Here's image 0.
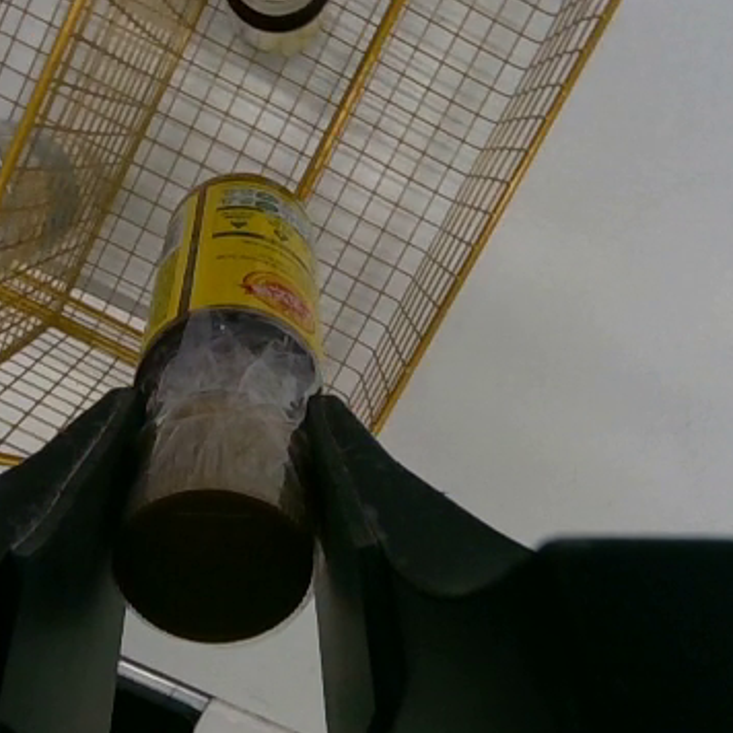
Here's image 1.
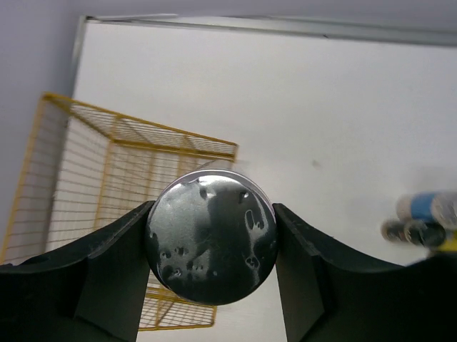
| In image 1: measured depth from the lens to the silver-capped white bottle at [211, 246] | 114mm |
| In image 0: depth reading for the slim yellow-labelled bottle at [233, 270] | 164mm |
